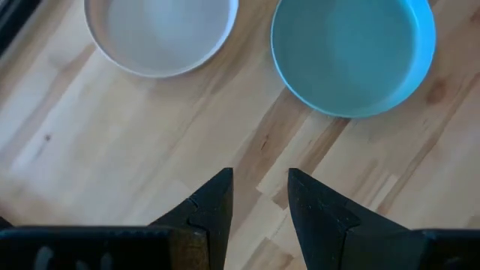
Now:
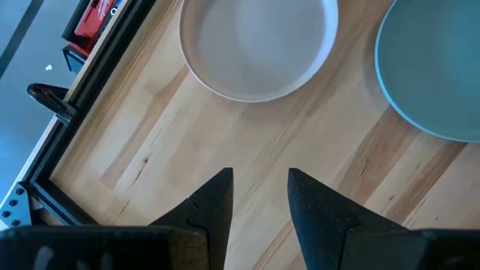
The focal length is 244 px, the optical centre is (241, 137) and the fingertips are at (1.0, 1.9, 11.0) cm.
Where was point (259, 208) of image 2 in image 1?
[165, 186]
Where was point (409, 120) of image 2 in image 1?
[302, 99]
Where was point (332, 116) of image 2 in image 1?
[235, 95]
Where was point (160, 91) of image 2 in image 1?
[65, 65]
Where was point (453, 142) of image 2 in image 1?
[339, 118]
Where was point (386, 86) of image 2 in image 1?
[281, 70]
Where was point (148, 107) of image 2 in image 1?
[51, 82]
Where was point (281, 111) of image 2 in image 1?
[187, 89]
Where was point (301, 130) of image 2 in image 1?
[206, 108]
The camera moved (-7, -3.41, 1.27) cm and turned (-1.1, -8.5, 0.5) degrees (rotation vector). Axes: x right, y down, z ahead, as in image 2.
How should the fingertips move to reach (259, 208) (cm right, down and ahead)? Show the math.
In image 1: (165, 186)
Lens distortion: small
With the camera's turn undone = (165, 186) rotated by (1.1, 8.5, -0.5) degrees = (204, 180)
Parallax in x = 204 - 259 = -55 px
Pixels from centre = 204 - 241 = -37 px
Depth = (focal length * move right - pixels from centre * move ahead) / parallax = (244 * (-7) - (-37) * 1.27) / (-55) = (-1708 - (-46.99)) / (-55) = -1661.01 / (-55) = 30.2 cm
Right of the camera = (x - centre x) * depth / focal length = (259 - 241) * 30.2 / 244 = 2.2 cm
Down from the camera = (y - centre y) * depth / focal length = (208 - 137) * 30.2 / 244 = 8.8 cm
Offset = (right, down, depth) - fingertips = (2.2, 8.8, 30.2) - (1.0, 1.9, 11.0) = (1.2, 6.9, 19.2) cm
Between the fingers? no
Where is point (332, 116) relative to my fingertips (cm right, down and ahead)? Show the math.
In image 1: (235, 95)
Lens distortion: small
With the camera's turn undone = (235, 95) rotated by (1.1, 8.5, -0.5) degrees = (271, 90)
Parallax in x = 271 - 332 = -61 px
Pixels from centre = 271 - 241 = 30 px
Depth = (focal length * move right - pixels from centre * move ahead) / parallax = (244 * (-7) - 30 * 1.27) / (-61) = (-1708 - 38.1) / (-61) = -1746.1 / (-61) = 28.6 cm
Right of the camera = (x - centre x) * depth / focal length = (332 - 241) * 28.6 / 244 = 10.7 cm
Down from the camera = (y - centre y) * depth / focal length = (116 - 137) * 28.6 / 244 = -2.5 cm
Offset = (right, down, depth) - fingertips = (10.7, -2.5, 28.6) - (1.0, 1.9, 11.0) = (9.7, -4.4, 17.6) cm
Between the fingers? no
